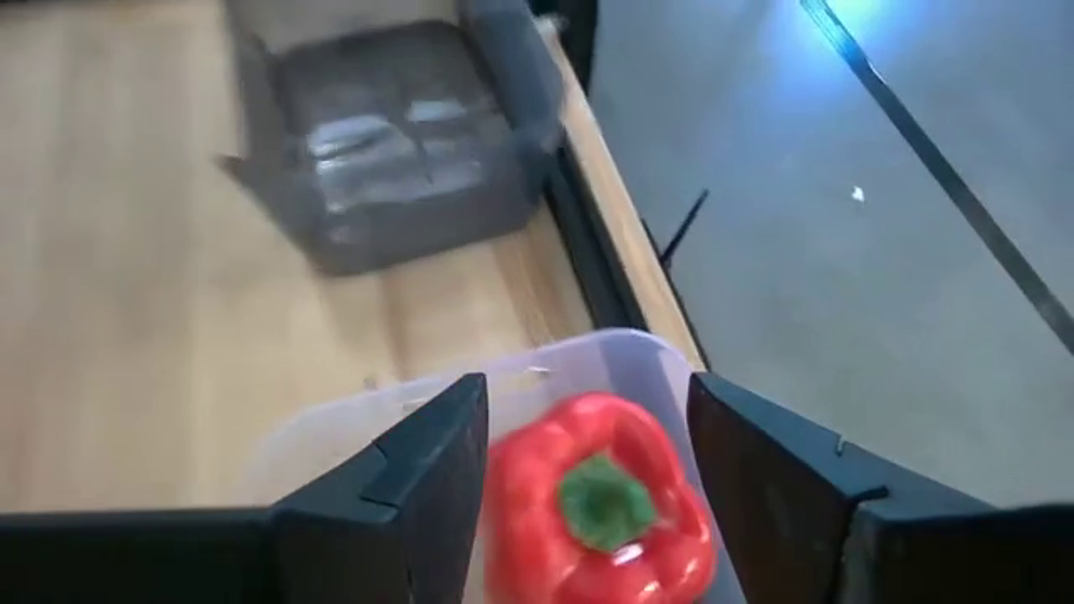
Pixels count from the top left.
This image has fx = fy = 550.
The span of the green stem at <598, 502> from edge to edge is 2.6 centimetres.
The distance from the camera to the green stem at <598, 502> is 15.3 centimetres.
